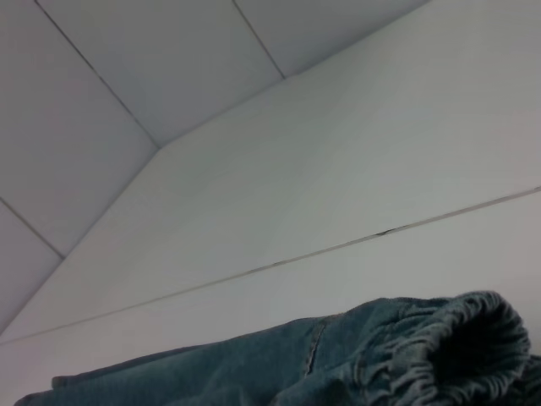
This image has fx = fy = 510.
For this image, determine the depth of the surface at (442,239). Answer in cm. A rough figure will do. 37 cm
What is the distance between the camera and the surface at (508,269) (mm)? 310 mm
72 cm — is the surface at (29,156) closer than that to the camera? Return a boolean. false
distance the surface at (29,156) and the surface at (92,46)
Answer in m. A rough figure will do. 0.27 m
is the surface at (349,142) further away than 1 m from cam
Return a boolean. false
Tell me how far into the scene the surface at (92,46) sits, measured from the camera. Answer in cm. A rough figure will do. 106 cm
